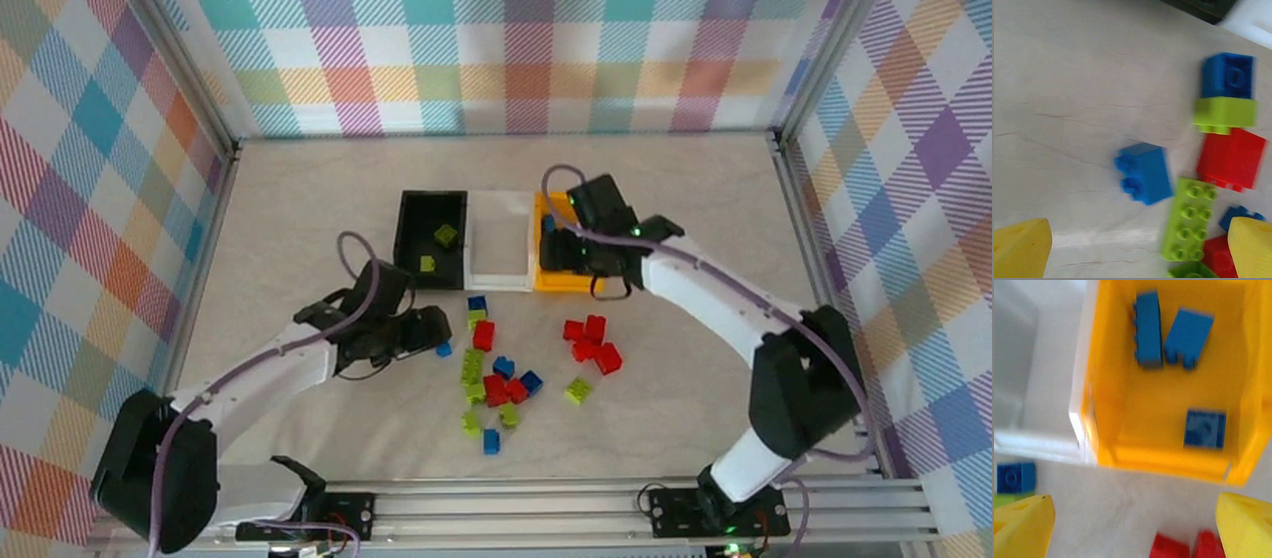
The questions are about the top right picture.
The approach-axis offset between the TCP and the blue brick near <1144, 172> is 4.3 cm.
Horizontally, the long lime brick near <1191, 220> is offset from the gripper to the right.
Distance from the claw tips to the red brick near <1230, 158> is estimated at 9.3 cm.
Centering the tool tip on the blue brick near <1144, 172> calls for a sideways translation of 0.3 cm right.
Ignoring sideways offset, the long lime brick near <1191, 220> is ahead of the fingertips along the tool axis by 6.3 cm.
